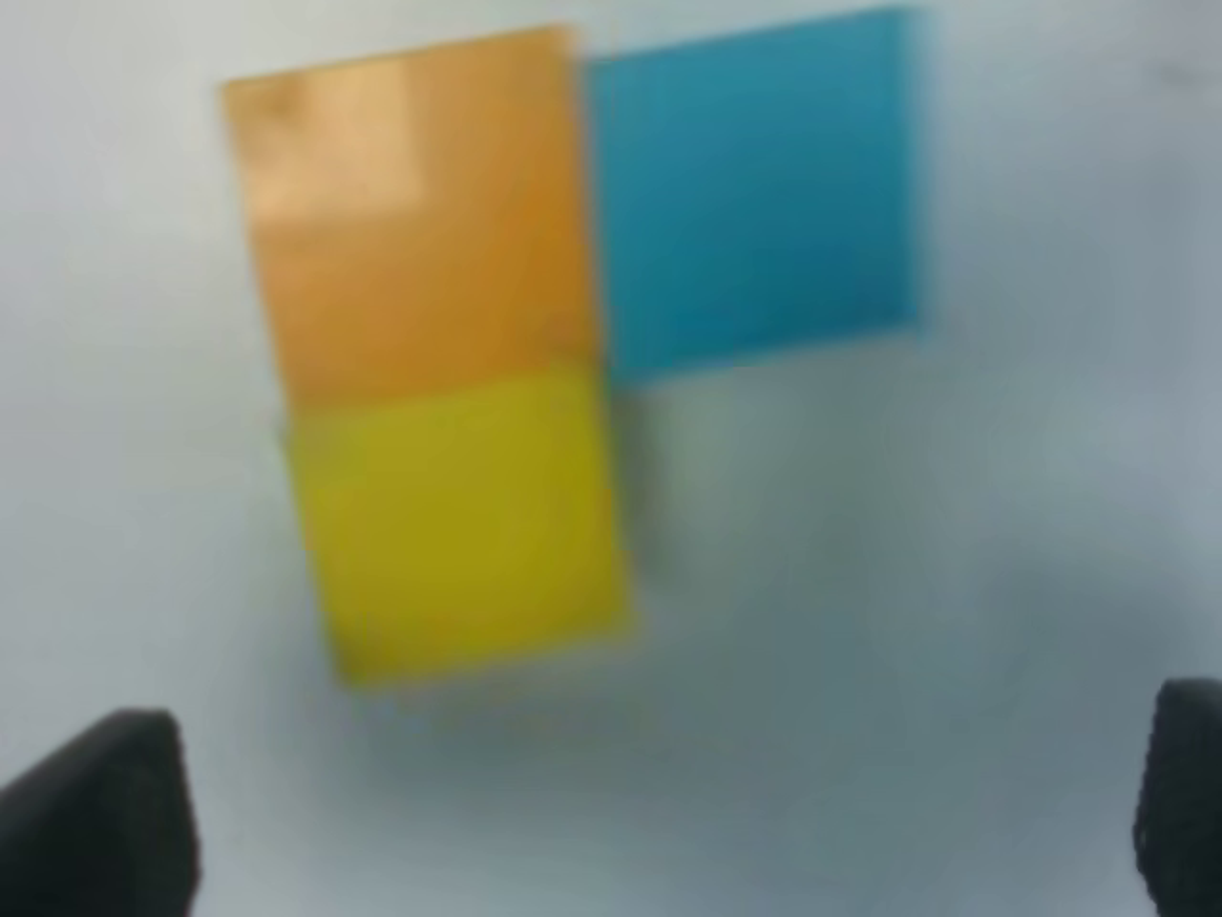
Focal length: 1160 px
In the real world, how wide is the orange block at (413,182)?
0.052 m.
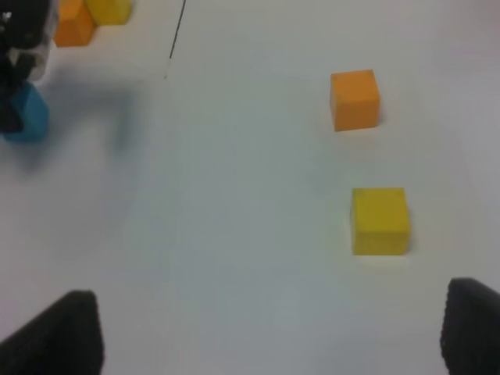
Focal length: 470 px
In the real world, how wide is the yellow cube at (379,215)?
0.040 m.
